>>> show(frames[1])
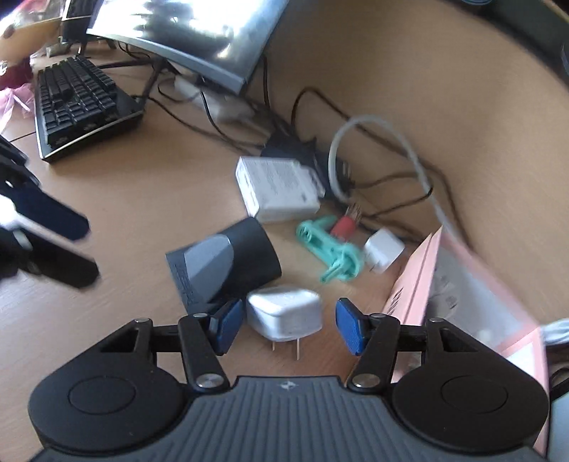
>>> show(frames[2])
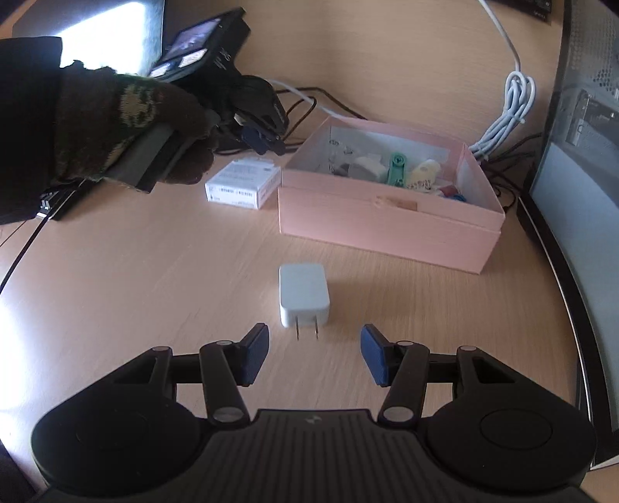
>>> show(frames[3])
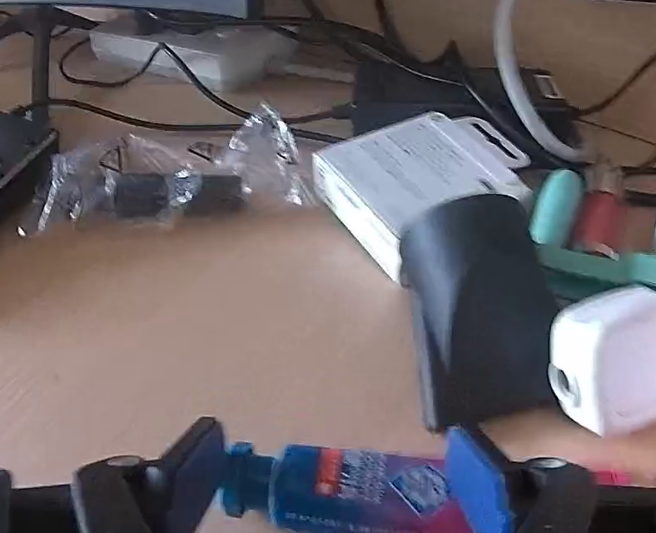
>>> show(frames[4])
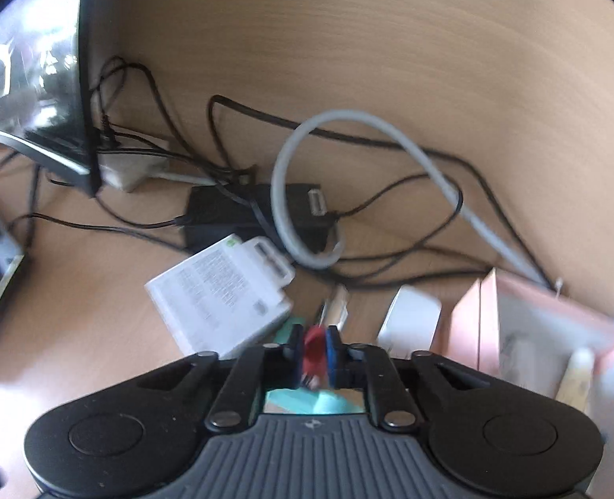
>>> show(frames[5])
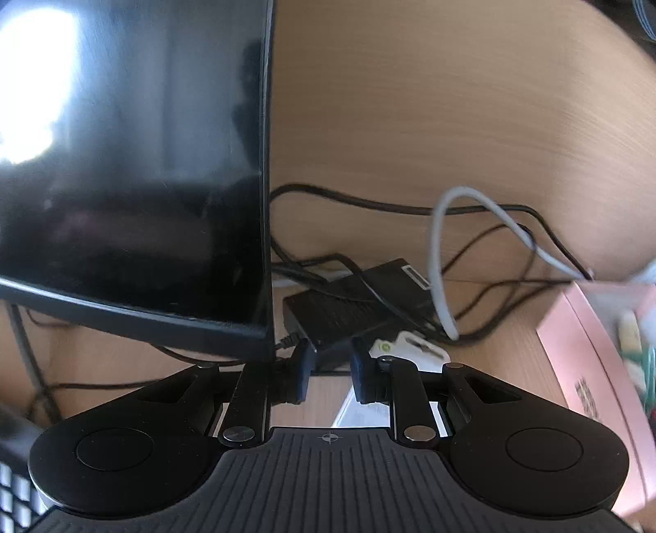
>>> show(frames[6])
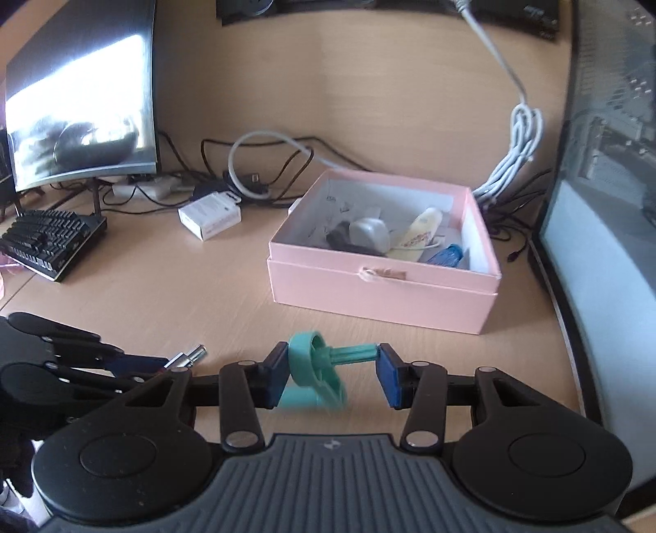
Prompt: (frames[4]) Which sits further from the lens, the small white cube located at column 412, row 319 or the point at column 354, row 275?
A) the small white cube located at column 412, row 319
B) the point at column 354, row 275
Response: B)

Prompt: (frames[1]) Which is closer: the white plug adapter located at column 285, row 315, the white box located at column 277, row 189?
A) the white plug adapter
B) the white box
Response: A)

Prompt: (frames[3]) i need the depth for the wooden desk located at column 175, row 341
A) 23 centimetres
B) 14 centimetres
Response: A)

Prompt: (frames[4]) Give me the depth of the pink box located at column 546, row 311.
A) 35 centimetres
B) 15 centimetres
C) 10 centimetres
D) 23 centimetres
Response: B)

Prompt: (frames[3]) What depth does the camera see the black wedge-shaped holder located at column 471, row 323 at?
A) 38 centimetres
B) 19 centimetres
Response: B)

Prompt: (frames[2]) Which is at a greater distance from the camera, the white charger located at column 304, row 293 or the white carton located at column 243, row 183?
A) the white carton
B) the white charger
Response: A)

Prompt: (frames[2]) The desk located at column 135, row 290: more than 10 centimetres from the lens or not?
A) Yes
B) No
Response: A)

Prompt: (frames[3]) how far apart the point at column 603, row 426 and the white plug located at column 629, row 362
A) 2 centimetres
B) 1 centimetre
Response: A)

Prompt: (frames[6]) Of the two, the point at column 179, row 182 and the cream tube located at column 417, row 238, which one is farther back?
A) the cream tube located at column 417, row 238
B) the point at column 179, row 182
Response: B)

